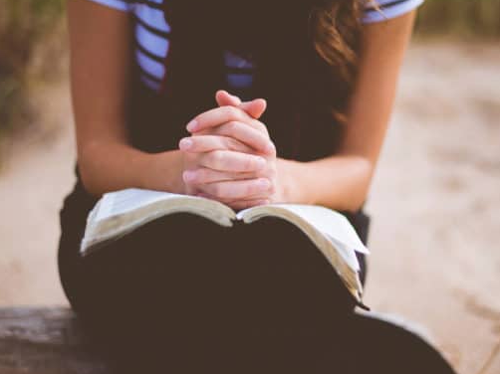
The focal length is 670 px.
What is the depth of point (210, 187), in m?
0.70
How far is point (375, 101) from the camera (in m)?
0.86
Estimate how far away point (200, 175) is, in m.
0.70
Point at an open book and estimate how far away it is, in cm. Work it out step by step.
Location: (163, 203)
Opposite edges: (94, 207), (363, 243)
Span in pixels = √((363 - 94)² + (243 - 207)²) = 271 px
True span ≈ 26.0 cm
Distance = focal length · true span / span in pixels = 670 · 26.0 / 271 = 64.3 cm
